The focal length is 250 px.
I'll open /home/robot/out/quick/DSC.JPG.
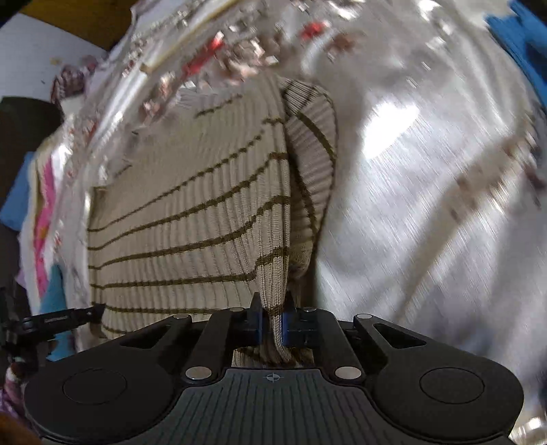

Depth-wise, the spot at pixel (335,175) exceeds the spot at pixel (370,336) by 8 cm.
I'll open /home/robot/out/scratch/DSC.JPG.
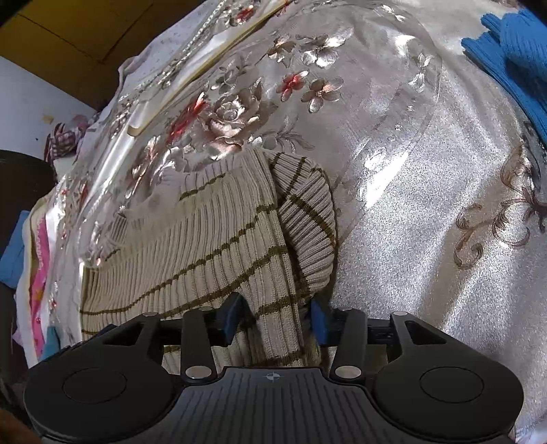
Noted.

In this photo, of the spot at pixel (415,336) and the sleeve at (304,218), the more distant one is the sleeve at (304,218).
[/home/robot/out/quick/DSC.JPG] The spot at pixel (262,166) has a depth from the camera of 16 cm.
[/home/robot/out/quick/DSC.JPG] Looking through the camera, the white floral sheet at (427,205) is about 13 cm away.
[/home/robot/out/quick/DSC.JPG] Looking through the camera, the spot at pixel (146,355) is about 6 cm away.
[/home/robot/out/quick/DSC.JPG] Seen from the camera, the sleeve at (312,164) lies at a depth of 15 cm.
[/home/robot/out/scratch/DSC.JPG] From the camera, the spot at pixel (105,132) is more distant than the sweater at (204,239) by 41 cm.
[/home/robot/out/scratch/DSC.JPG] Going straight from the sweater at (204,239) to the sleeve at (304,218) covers 7 cm.
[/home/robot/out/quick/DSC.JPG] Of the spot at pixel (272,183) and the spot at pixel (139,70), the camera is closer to the spot at pixel (272,183).
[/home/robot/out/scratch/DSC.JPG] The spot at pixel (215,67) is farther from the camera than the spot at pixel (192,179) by 10 cm.
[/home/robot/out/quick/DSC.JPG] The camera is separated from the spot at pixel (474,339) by 10 cm.
